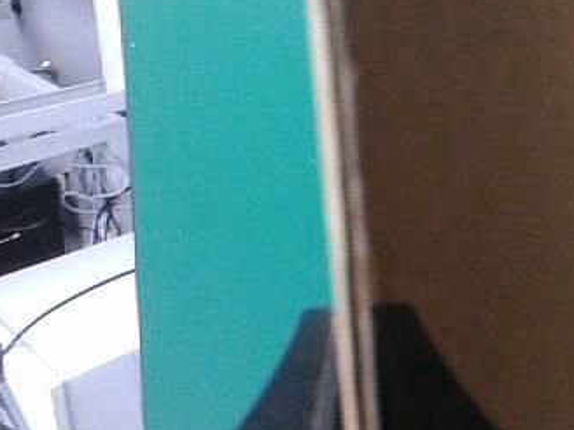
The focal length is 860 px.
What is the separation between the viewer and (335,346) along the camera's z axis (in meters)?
0.104

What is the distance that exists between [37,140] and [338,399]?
6.813ft

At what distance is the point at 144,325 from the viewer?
1.929 feet

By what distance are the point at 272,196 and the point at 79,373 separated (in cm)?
120.5

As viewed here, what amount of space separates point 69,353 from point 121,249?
0.381 metres

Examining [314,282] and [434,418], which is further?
[314,282]

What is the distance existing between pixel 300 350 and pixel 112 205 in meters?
2.186

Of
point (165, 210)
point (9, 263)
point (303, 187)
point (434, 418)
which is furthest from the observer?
point (9, 263)

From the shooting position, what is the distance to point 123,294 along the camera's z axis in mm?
1770

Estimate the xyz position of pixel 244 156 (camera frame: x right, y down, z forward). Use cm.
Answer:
(-2.1, -2.9, 43.1)

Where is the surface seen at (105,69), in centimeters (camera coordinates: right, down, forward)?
(-42.6, -34.7, 206.2)

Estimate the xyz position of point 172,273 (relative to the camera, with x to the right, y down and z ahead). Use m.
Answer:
(-0.068, 0.035, 0.532)

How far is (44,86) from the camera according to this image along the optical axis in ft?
8.154

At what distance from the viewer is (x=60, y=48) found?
2.530 m

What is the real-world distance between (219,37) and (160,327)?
0.735 ft

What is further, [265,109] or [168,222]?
[168,222]

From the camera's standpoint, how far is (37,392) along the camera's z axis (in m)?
1.567

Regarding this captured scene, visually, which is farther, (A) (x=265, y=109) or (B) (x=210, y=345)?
(B) (x=210, y=345)

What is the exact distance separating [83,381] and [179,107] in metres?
1.166

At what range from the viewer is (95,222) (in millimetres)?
2248

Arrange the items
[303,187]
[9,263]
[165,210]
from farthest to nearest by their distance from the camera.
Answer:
[9,263] → [165,210] → [303,187]

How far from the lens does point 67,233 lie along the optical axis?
7.442 feet

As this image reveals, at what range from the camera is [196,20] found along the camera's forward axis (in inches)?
16.83
